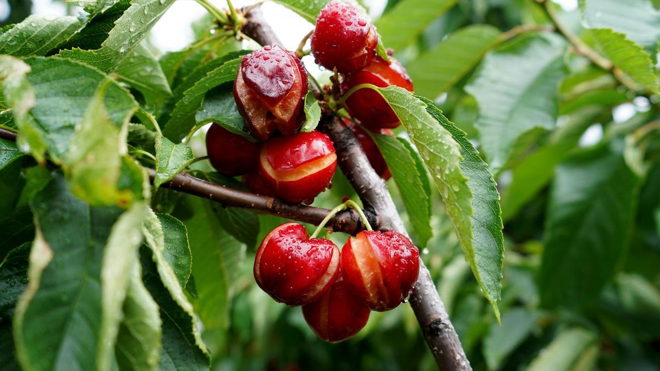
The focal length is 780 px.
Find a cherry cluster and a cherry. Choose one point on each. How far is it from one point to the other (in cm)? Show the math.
Cherry cluster: at (336, 276), depth ≈ 22.7 cm
Cherry: at (270, 92), depth ≈ 21.9 cm
Offset across the image ≈ 5.6 cm
Depth offset = 22.7 - 21.9 = 0.8 cm
Straight-line distance = sqrt(offset across the image^2 + depth offset^2) = sqrt(5.6^2 + 0.8^2) = 5.7 cm
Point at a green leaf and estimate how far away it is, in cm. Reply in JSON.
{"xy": [456, 186], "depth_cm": 20.4}
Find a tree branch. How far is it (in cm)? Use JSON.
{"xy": [264, 204], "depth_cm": 23.5}
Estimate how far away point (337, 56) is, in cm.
23.7
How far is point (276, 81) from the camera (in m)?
0.22
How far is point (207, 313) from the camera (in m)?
0.32
